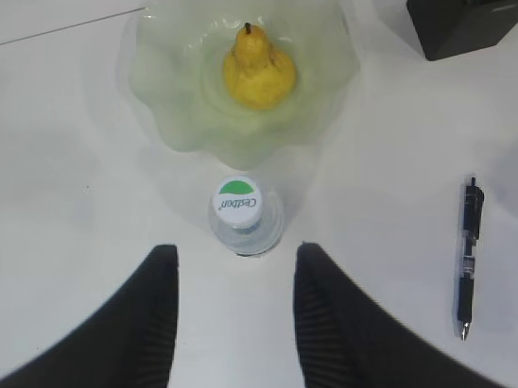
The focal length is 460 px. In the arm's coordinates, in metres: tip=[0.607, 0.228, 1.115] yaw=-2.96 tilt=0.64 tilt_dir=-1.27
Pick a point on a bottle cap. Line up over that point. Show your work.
Bottle cap: pixel (237, 196)
Spot straight below the gripper: (260, 280)
Offset right in the image ≈ -0.010 m
Offset up in the image ≈ 0.050 m
Image right, in the arm's axes = (cos(yaw), sin(yaw)) = (cos(-2.96), sin(-2.96)) = (-0.984, -0.181)
Image up, in the arm's axes = (-sin(yaw), cos(yaw)) = (0.181, -0.984)
Move = offset right · image right + offset up · image up = -0.010 · (-0.984, -0.181) + 0.050 · (0.181, -0.984) = (0.019, -0.047) m
New position = tip + move = (0.607, 0.228) + (0.019, -0.047) = (0.626, 0.181) m
Length of the move = √(0.019² + (-0.047)²) = 0.051 m
Lined up to begin with (within 0.02 m)? 0.051 ≥ 0.02, so no
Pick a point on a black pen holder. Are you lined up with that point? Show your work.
Black pen holder: pixel (451, 26)
Spot straight below the gripper: (260, 280)
Offset right in the image ≈ 0.173 m
Offset up in the image ≈ 0.222 m
Image right, in the arm's axes = (cos(yaw), sin(yaw)) = (cos(-2.96), sin(-2.96)) = (-0.984, -0.181)
Image up, in the arm's axes = (-sin(yaw), cos(yaw)) = (0.181, -0.984)
Move = offset right · image right + offset up · image up = 0.173 · (-0.984, -0.181) + 0.222 · (0.181, -0.984) = (-0.130, -0.250) m
New position = tip + move = (0.607, 0.228) + (-0.130, -0.250) = (0.477, -0.022) m
Length of the move = √((-0.130)² + (-0.250)²) = 0.282 m
Lined up (within 0.02 m)? 0.282 ≥ 0.02, so no
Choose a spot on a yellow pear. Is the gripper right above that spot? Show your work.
Yellow pear: pixel (258, 72)
Spot straight below the gripper: (260, 280)
Offset right in the image ≈ 0.001 m
Offset up in the image ≈ 0.186 m
Image right, in the arm's axes = (cos(yaw), sin(yaw)) = (cos(-2.96), sin(-2.96)) = (-0.984, -0.181)
Image up, in the arm's axes = (-sin(yaw), cos(yaw)) = (0.181, -0.984)
Move = offset right · image right + offset up · image up = 0.001 · (-0.984, -0.181) + 0.186 · (0.181, -0.984) = (0.033, -0.183) m
New position = tip + move = (0.607, 0.228) + (0.033, -0.183) = (0.640, 0.045) m
Length of the move = √(0.033² + (-0.183)²) = 0.186 m
Lined up (within 0.02 m)? 0.186 ≥ 0.02, so no
